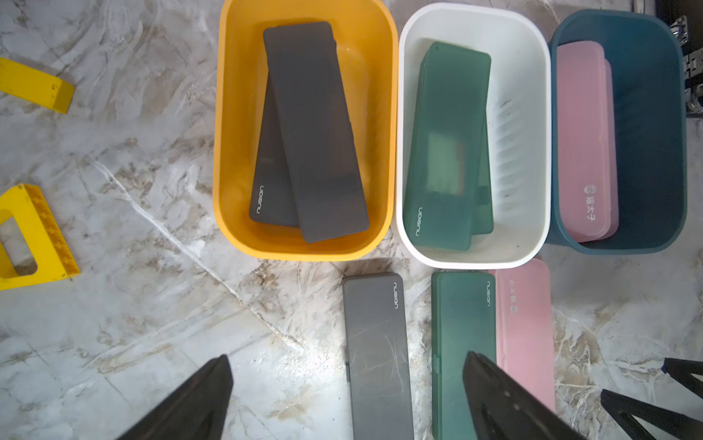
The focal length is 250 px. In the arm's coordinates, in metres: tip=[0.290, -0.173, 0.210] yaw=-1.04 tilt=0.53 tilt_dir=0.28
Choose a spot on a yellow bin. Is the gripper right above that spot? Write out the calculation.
Yellow bin: at (362, 23)
Where the gripper would land: (323, 283)
Gap right in the picture ≈ 0.037 m
Gap up in the picture ≈ 0.255 m
Picture right, in the arm's axes = (cos(yaw), sin(yaw)) = (cos(-1.04), sin(-1.04)) = (0.506, -0.862)
Picture up, in the arm's axes = (-sin(yaw), cos(yaw)) = (0.862, 0.506)
Move = gap right × picture right + gap up × picture up = 0.037 × (0.506, -0.862) + 0.255 × (0.862, 0.506) = (0.239, 0.097) m
New position = tip + move = (0.290, -0.173) + (0.239, 0.097) = (0.529, -0.076) m
Distance to move = √(0.239² + 0.097²) = 0.258 m
Lined up (within 0.02 m)? 0.258 ≥ 0.02, so no
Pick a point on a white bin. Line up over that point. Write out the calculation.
White bin: at (499, 32)
Where the gripper would land: (323, 283)
Gap right in the picture ≈ 0.178 m
Gap up in the picture ≈ 0.248 m
Picture right, in the arm's axes = (cos(yaw), sin(yaw)) = (cos(-1.04), sin(-1.04)) = (0.506, -0.862)
Picture up, in the arm's axes = (-sin(yaw), cos(yaw)) = (0.862, 0.506)
Move = gap right × picture right + gap up × picture up = 0.178 × (0.506, -0.862) + 0.248 × (0.862, 0.506) = (0.304, -0.028) m
New position = tip + move = (0.290, -0.173) + (0.304, -0.028) = (0.594, -0.201) m
Distance to move = √(0.304² + (-0.028)²) = 0.305 m
Lined up before moving (within 0.02 m)? 0.305 ≥ 0.02, so no
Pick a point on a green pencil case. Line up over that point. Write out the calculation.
Green pencil case: at (450, 139)
Where the gripper would land: (323, 283)
Gap right in the picture ≈ 0.128 m
Gap up in the picture ≈ 0.143 m
Picture right, in the arm's axes = (cos(yaw), sin(yaw)) = (cos(-1.04), sin(-1.04)) = (0.506, -0.862)
Picture up, in the arm's axes = (-sin(yaw), cos(yaw)) = (0.862, 0.506)
Move = gap right × picture right + gap up × picture up = 0.128 × (0.506, -0.862) + 0.143 × (0.862, 0.506) = (0.188, -0.038) m
New position = tip + move = (0.290, -0.173) + (0.188, -0.038) = (0.478, -0.211) m
Distance to move = √(0.188² + (-0.038)²) = 0.192 m
Lined up before moving (within 0.02 m)? 0.192 ≥ 0.02, so no
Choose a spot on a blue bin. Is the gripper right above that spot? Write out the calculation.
Blue bin: at (631, 29)
Where the gripper would land: (323, 283)
Gap right in the picture ≈ 0.329 m
Gap up in the picture ≈ 0.260 m
Picture right, in the arm's axes = (cos(yaw), sin(yaw)) = (cos(-1.04), sin(-1.04)) = (0.506, -0.862)
Picture up, in the arm's axes = (-sin(yaw), cos(yaw)) = (0.862, 0.506)
Move = gap right × picture right + gap up × picture up = 0.329 × (0.506, -0.862) + 0.260 × (0.862, 0.506) = (0.391, -0.152) m
New position = tip + move = (0.290, -0.173) + (0.391, -0.152) = (0.681, -0.325) m
Distance to move = √(0.391² + (-0.152)²) = 0.420 m
Lined up (within 0.02 m)? 0.420 ≥ 0.02, so no
